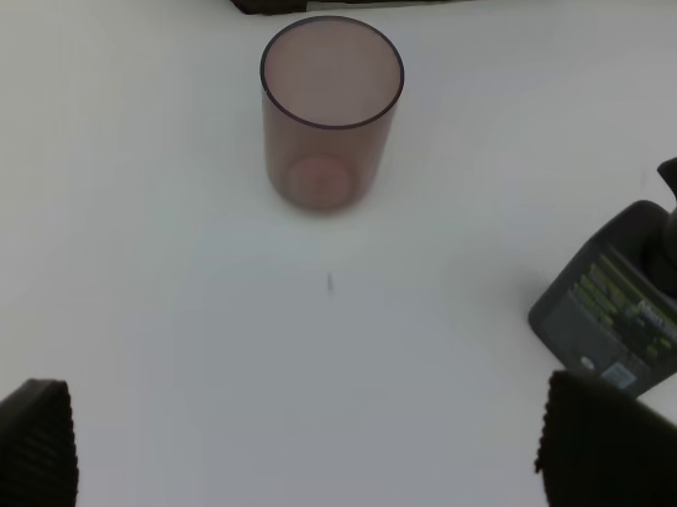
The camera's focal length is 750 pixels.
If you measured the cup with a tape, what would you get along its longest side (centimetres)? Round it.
11 cm
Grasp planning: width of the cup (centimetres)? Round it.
6 cm
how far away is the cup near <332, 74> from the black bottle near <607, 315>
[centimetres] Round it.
18 cm
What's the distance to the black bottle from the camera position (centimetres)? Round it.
34 cm
